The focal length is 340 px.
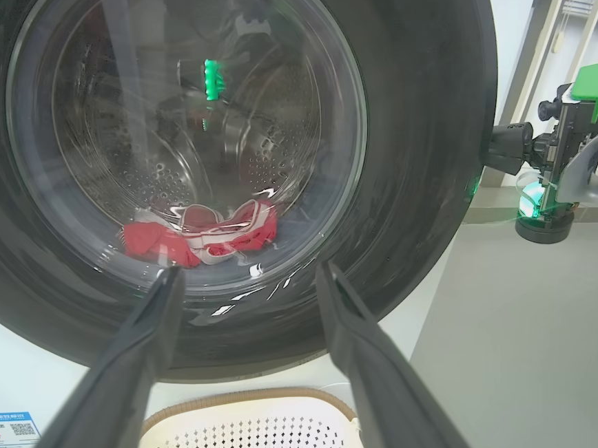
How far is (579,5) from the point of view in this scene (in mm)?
1303

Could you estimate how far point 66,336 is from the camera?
0.305 meters

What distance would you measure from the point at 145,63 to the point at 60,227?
18.0 centimetres

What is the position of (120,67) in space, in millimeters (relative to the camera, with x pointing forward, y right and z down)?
(304, -167, -149)

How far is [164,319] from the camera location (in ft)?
0.264

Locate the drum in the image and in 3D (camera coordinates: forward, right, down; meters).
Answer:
(152, 175), at (0.384, -0.173, -0.058)

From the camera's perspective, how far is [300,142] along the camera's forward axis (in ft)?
1.216

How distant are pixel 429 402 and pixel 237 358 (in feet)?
1.088

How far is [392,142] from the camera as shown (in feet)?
1.014

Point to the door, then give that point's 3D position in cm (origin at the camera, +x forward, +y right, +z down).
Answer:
[421, 147], at (30.7, 10.6, -6.6)

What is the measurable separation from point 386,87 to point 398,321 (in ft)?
0.992

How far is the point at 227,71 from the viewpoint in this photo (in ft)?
1.065

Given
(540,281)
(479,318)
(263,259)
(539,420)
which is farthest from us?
(540,281)

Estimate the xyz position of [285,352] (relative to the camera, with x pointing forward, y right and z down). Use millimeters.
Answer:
(364, -14, 142)

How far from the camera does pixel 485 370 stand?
73.5cm

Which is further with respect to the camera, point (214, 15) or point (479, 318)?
point (479, 318)

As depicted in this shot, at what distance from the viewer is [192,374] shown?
1.175ft

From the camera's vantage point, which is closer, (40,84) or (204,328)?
(40,84)

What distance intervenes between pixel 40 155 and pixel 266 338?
0.289 m
